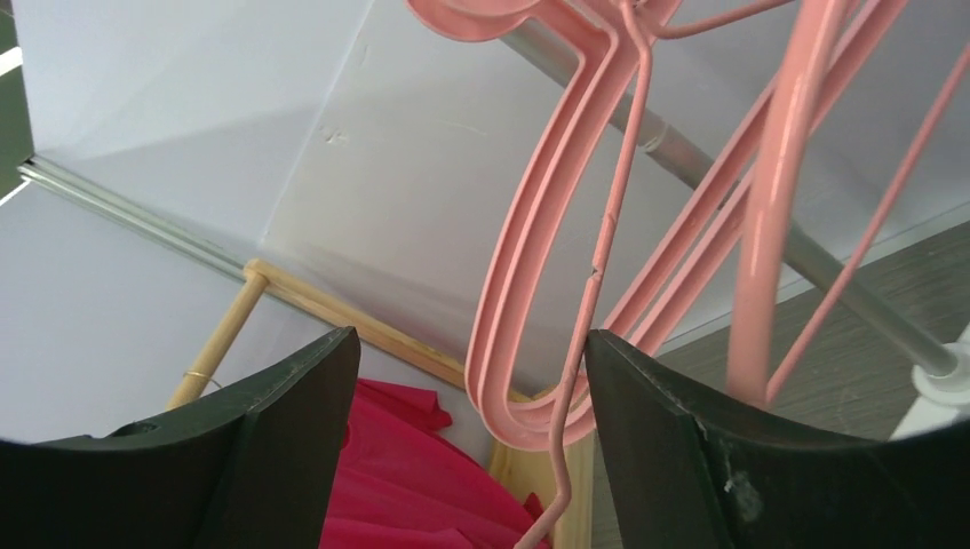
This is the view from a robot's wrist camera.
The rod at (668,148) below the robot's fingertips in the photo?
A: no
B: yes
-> A
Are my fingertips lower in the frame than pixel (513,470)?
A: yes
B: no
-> B
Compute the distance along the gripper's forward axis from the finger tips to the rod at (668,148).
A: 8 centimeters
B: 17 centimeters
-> B
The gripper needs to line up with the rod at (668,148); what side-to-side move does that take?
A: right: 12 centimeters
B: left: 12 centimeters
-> A
